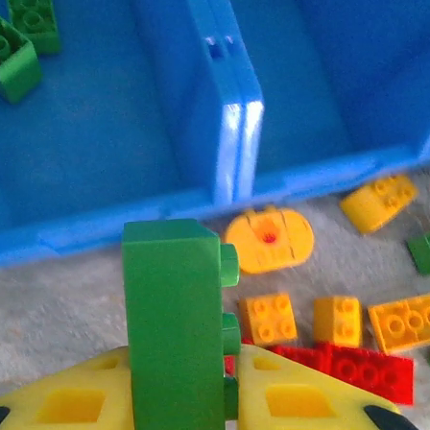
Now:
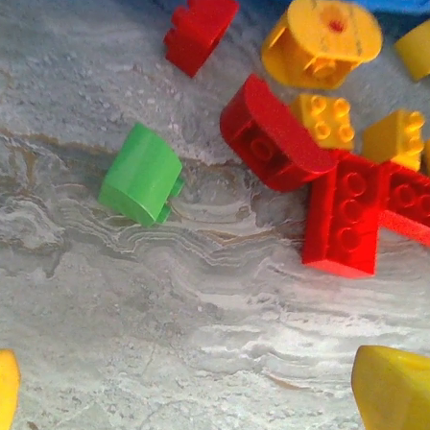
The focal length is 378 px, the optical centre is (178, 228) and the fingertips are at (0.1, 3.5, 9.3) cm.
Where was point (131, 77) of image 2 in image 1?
[108, 306]
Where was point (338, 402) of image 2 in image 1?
out of view
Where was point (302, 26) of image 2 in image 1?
[241, 247]
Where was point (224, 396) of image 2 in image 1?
out of view
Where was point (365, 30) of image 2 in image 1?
[297, 233]
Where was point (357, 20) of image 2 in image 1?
[289, 226]
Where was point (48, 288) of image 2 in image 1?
out of view
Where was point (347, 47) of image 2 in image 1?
[282, 254]
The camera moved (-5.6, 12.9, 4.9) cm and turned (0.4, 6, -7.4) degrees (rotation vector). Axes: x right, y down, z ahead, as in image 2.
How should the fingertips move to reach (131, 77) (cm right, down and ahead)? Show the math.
Match in image 1: (108, 306)
Lens distortion: small
With the camera's turn undone = (108, 306) rotated by (-0.4, -6, 7.4) degrees = (56, 298)
Disparity in y = 298 − 77 = 221 px
Pixels from centre = 298 − 228 = 70 px
Depth = (focal length × move down − pixels from centre × move ahead) ÷ disparity = (378 × 12.9 − 70 × 4.9) ÷ 221 = (4876.2 − 343) ÷ 221 = 4533.2 ÷ 221 = 20.5 cm
Right of the camera = (x − centre x) × depth ÷ focal length = (131 − 178) × 20.5 ÷ 378 = -2.5 cm
Down from the camera = (y − centre y) × depth ÷ focal length = (77 − 228) × 20.5 ÷ 378 = -8.2 cm
Offset = (right, down, depth) − fingertips = (-2.5, -8.2, 20.5) − (0.1, 3.5, 9.3) = (-2.6, -11.7, 11.2) cm
Would closing now pinch that exact spot? no
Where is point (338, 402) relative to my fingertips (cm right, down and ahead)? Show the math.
Match in image 1: out of view, so can't triangulate
Estimated depth ≈ 19.7 cm
Right of the camera = (x − centre x) × depth ÷ focal length = (338 − 178) × 19.7 ÷ 378 = 8.3 cm
Down from the camera = (y − centre y) × depth ÷ focal length = (402 − 228) × 19.7 ÷ 378 = 9.1 cm
Offset = (right, down, depth) − fingertips = (8.3, 9.1, 19.7) − (0.1, 3.5, 9.3) = (8.2, 5.6, 10.4) cm
Would closing now pinch that exact spot? no
